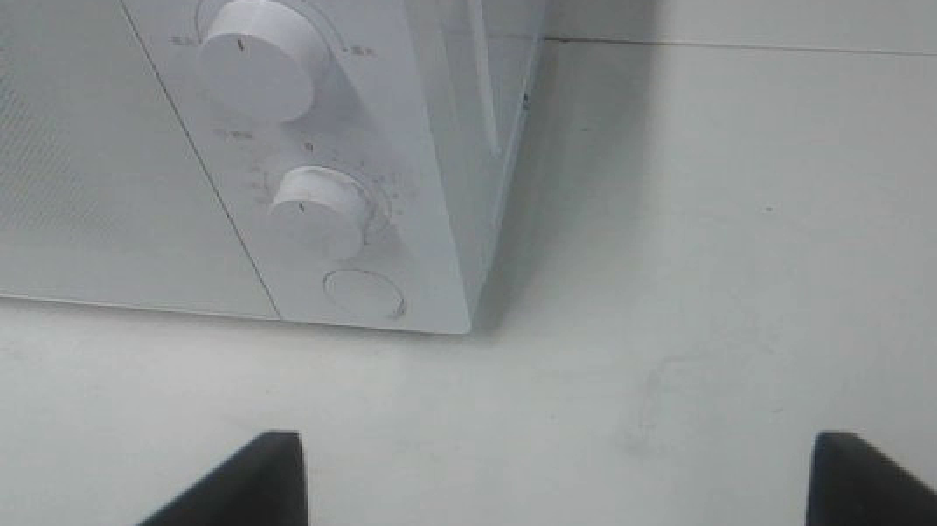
- Give me the range from the camera to the round button at 263,55. Give it in millimeters. Number only.
= 268
- Which side would I find the round button at 263,55 on relative to my fingers, left or right?
= left
- On the wrist camera, does the arm need to shift up or down to be pointed dead at the round button at 263,55?
= up
